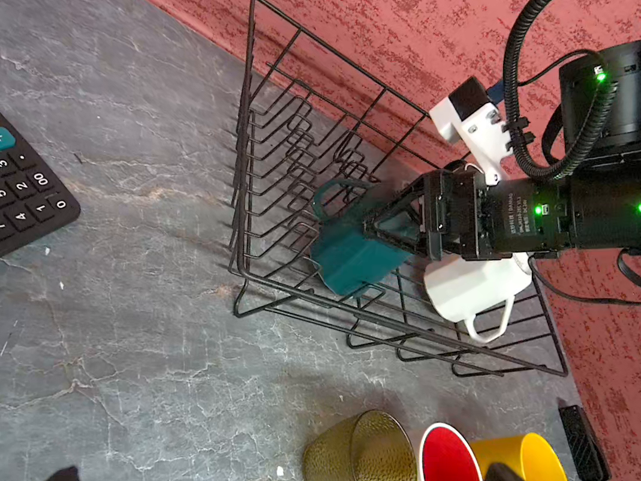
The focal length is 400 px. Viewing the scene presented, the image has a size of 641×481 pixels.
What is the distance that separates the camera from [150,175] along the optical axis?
398 mm

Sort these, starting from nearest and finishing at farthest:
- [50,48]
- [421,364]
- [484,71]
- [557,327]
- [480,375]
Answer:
[50,48], [421,364], [480,375], [484,71], [557,327]

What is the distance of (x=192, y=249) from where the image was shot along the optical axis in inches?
15.35

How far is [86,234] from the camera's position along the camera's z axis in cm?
32.9

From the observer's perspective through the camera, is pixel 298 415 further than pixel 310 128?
No

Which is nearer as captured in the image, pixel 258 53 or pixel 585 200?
pixel 585 200

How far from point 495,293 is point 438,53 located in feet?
1.102

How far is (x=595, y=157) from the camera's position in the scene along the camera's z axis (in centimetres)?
29.5

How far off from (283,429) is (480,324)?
1.361ft

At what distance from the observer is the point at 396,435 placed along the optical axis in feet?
1.138

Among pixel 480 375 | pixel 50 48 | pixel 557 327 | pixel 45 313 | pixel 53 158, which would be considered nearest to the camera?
pixel 45 313

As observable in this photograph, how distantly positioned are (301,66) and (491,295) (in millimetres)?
410

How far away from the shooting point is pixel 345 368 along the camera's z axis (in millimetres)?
448

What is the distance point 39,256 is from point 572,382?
0.859m

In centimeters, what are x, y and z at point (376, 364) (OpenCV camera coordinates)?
(6.3, 13.8, 48.3)

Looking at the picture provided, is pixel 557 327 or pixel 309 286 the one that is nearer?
pixel 309 286

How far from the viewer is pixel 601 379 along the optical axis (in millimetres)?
819

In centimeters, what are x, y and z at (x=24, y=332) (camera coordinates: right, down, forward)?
(-21.4, 6.2, 26.9)

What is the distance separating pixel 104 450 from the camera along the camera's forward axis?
268mm

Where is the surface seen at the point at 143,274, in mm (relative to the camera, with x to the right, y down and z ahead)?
(-159, 29, 346)

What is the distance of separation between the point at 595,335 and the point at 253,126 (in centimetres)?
77.7

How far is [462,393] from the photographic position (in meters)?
0.562

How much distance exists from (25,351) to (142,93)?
0.944 ft
